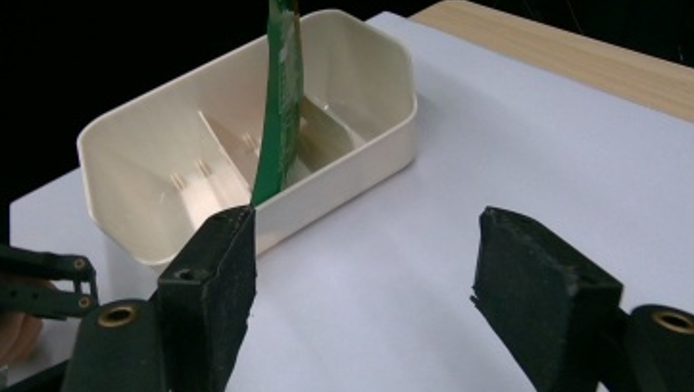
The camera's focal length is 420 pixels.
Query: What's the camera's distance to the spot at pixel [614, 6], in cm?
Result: 120.2cm
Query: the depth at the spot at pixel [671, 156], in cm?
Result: 29.4cm
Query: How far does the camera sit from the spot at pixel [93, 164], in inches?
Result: 11.7in
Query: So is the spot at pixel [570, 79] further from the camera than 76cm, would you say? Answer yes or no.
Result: No
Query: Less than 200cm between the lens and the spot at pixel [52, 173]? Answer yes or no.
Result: Yes
